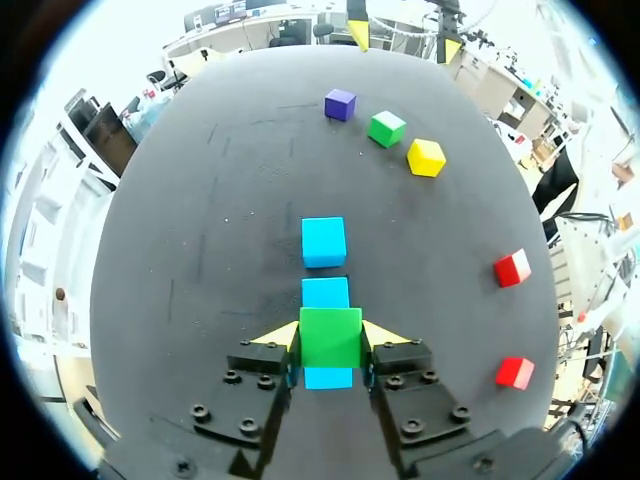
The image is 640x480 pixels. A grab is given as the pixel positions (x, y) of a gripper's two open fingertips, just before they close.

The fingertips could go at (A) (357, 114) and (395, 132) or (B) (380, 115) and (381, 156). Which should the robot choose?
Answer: B

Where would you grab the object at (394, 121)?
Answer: [[365, 124], [405, 144]]

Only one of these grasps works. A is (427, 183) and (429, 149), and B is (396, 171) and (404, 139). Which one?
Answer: A

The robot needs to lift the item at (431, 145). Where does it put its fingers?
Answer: [[406, 141], [426, 187]]

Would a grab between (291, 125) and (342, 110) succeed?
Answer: No

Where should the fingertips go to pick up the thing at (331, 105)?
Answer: [[322, 104], [358, 116]]

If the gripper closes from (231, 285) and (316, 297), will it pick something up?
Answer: No

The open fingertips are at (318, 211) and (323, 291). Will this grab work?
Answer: Yes

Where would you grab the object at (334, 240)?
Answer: [[290, 249], [355, 248]]

